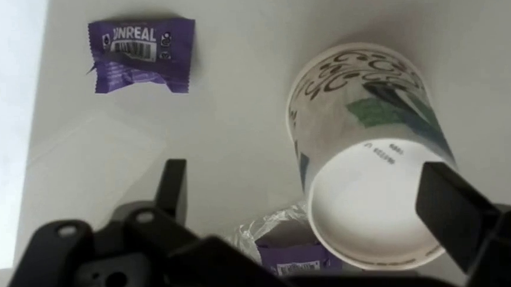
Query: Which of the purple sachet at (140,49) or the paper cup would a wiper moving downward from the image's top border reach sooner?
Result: the purple sachet
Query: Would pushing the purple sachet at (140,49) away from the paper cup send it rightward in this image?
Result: no
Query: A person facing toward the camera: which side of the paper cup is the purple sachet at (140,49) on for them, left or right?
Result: right
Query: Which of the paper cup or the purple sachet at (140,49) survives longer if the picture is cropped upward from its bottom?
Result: the purple sachet
